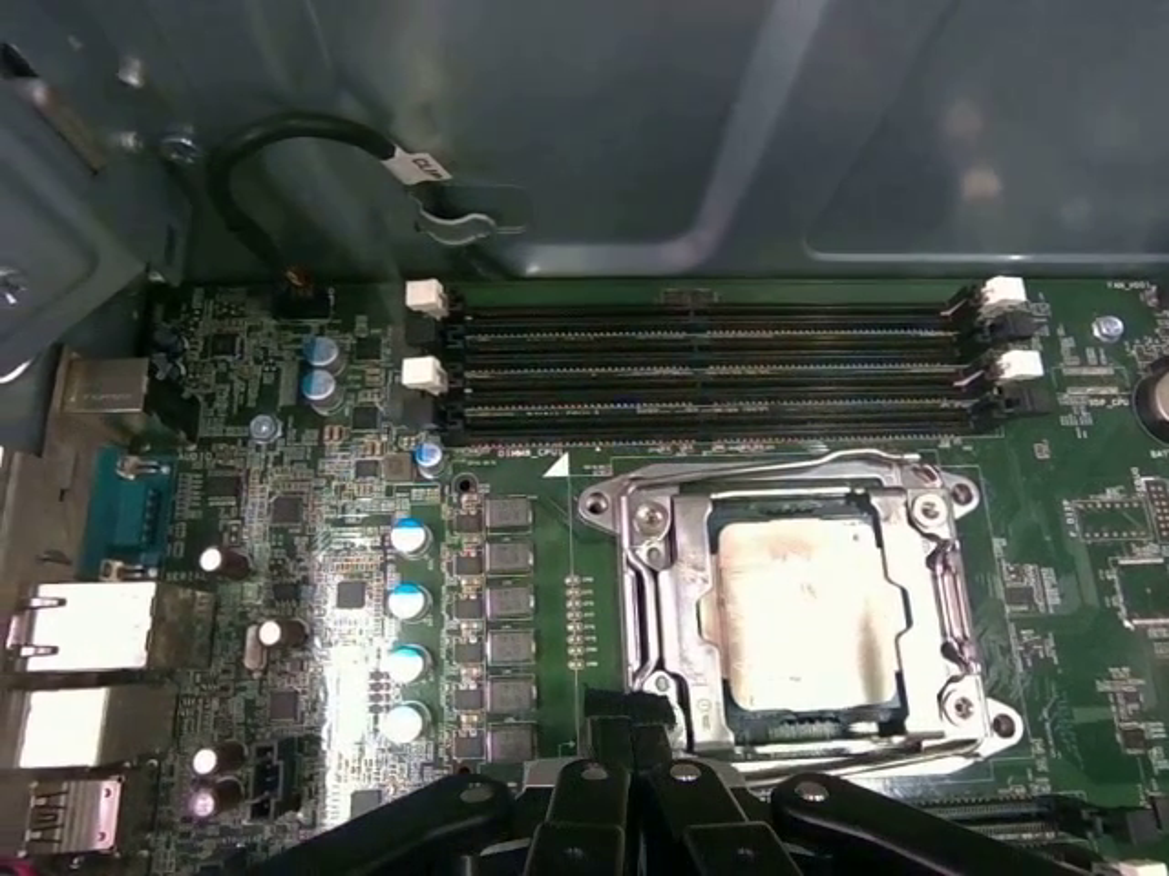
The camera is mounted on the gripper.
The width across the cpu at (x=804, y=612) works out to 0.047 m.
